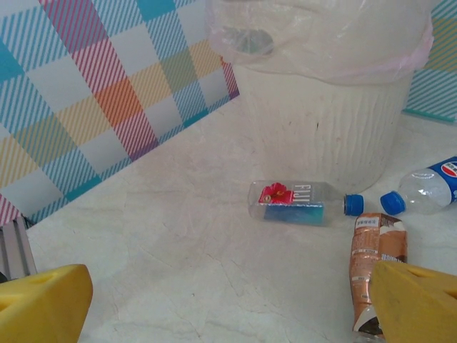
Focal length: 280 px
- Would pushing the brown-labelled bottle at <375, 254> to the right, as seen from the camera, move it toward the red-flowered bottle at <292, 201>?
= no
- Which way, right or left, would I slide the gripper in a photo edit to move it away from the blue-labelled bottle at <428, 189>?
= left
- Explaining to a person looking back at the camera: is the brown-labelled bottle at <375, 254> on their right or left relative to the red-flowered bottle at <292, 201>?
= left
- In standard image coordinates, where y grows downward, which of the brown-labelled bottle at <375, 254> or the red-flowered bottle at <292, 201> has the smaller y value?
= the red-flowered bottle
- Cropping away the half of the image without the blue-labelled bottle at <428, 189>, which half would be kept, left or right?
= right
